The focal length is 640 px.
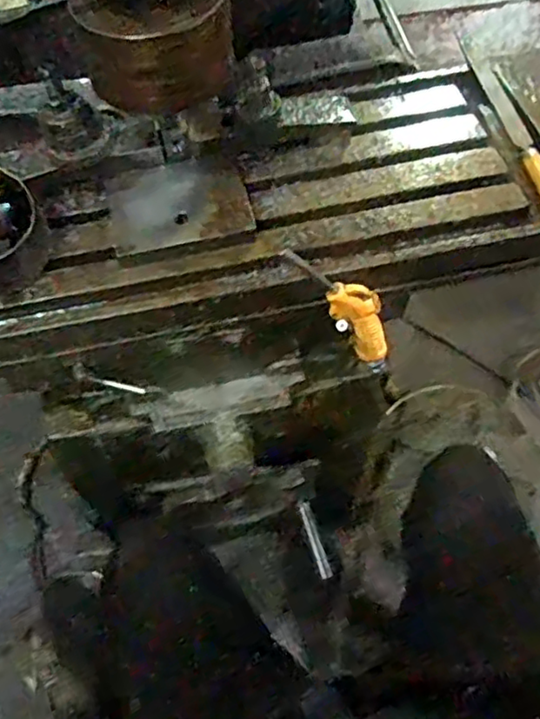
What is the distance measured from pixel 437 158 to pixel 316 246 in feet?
0.564

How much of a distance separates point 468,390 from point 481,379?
5.6 centimetres

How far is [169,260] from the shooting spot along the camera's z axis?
573 millimetres

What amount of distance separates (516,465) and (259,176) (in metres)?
0.866

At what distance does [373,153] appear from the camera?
63.3cm

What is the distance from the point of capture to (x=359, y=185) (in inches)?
24.64

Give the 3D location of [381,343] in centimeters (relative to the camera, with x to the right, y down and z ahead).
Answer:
(11.1, -1.8, 65.6)

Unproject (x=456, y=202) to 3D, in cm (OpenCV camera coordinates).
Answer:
(17.6, -15.0, 61.0)

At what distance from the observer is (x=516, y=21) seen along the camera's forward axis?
77.48 inches

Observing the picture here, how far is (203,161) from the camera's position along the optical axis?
60.8cm

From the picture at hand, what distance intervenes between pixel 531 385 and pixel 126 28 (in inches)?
49.36

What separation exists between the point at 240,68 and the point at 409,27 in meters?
1.550

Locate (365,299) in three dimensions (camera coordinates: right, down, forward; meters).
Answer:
(0.085, -0.056, 0.582)

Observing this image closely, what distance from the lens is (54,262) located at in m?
0.567

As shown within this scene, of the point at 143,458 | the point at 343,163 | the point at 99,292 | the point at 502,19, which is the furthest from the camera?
the point at 502,19

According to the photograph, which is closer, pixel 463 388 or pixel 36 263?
pixel 36 263

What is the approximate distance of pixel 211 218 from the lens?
0.581 m

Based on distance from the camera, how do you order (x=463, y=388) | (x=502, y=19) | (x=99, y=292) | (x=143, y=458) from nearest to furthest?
(x=99, y=292), (x=143, y=458), (x=463, y=388), (x=502, y=19)

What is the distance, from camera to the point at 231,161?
613 mm

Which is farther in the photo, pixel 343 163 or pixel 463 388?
pixel 463 388

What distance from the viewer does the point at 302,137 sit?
61.4 centimetres

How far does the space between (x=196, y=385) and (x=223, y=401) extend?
0.035 meters
